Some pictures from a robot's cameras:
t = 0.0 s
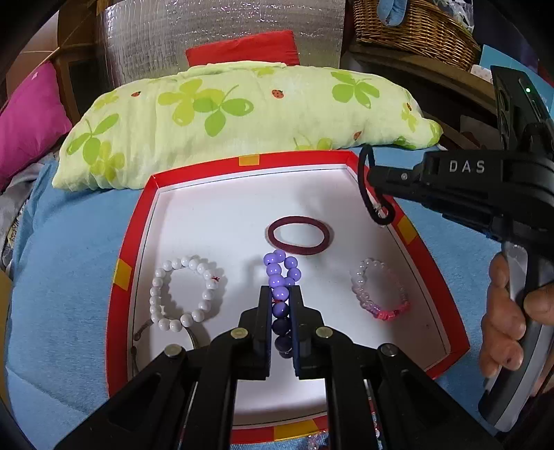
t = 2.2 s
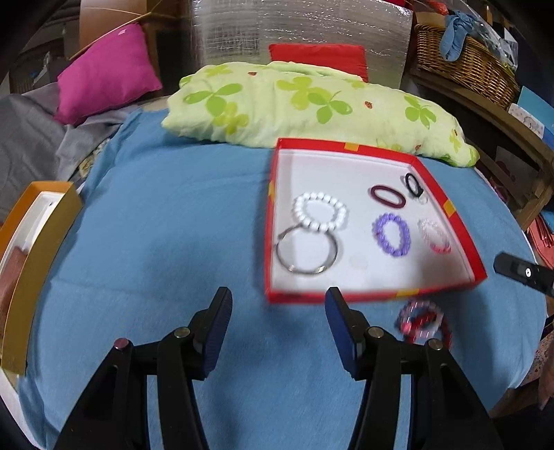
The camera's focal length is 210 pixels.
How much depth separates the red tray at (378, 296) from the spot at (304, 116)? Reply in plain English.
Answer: My estimate is 18.6 cm.
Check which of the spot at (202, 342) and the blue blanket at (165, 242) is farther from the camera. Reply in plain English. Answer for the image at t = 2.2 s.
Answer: I'd go with the blue blanket at (165, 242).
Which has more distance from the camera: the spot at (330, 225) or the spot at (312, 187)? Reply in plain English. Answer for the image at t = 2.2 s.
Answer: The spot at (312, 187) is the farther one.
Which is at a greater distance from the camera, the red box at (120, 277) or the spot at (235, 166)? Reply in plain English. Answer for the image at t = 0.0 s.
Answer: I think the spot at (235, 166).
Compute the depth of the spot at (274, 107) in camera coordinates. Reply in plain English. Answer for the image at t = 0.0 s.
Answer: Roughly 26.8 cm from the viewpoint.
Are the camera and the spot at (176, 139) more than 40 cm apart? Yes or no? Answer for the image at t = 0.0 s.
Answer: no
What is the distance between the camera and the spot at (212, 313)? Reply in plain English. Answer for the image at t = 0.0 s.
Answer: It's about 14.9 cm away.
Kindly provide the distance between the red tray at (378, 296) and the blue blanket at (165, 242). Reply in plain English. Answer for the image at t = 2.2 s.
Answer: roughly 23.0 cm
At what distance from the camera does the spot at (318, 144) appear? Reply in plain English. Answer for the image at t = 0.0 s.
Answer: It's 29.3 cm away.
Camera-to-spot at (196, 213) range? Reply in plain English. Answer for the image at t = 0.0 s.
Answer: Close to 21.4 cm.
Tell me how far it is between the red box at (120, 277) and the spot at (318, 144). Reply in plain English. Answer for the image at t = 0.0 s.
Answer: 30.2 cm or so.
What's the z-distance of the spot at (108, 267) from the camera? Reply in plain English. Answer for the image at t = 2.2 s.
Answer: Maybe 20.0 cm.
